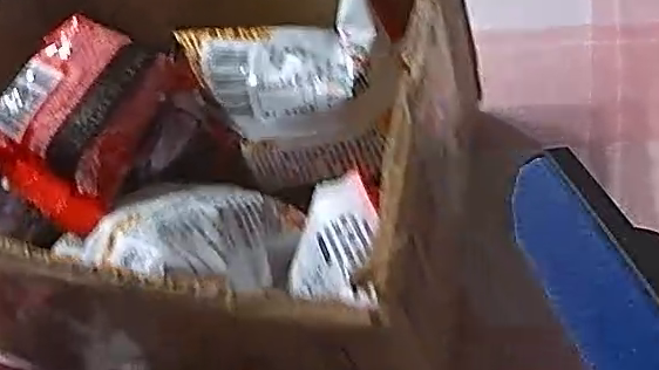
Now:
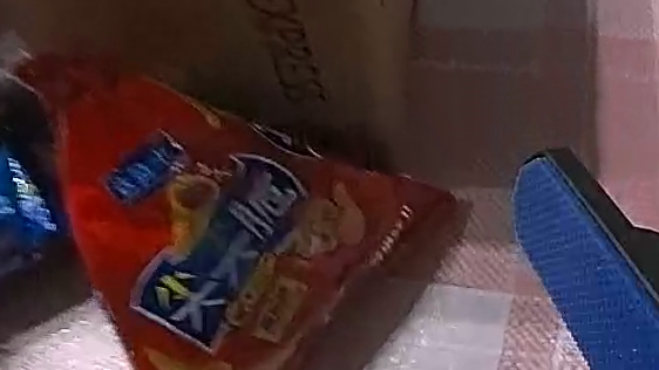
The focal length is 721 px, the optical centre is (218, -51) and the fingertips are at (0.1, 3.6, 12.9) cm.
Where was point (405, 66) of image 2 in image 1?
[447, 368]
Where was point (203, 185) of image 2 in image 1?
out of view
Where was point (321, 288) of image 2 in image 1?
out of view
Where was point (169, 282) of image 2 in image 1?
out of view
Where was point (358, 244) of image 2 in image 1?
out of view
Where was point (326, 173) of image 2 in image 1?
out of view
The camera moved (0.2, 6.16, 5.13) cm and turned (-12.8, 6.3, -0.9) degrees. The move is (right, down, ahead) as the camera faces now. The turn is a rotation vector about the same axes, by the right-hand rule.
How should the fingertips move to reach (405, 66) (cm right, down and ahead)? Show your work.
Same point in image 1: (447, 368)
Lens distortion: too large to triangulate
Estimated depth ≈ 19.4 cm
Right of the camera ≈ 5.2 cm
Down from the camera ≈ 3.3 cm
Offset = (right, down, depth) - fingertips = (5.2, 3.3, 19.4) - (0.1, 3.6, 12.9) = (5.1, -0.3, 6.5) cm
Is that point where the fingertips would close? no
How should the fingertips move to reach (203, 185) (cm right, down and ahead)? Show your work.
Same point in image 1: out of view, so can't triangulate
Estimated depth ≈ 14.1 cm
Right of the camera ≈ -0.3 cm
Down from the camera ≈ 4.8 cm
Offset = (right, down, depth) - fingertips = (-0.3, 4.8, 14.1) - (0.1, 3.6, 12.9) = (-0.4, 1.2, 1.2) cm
Is that point where the fingertips would close? maybe
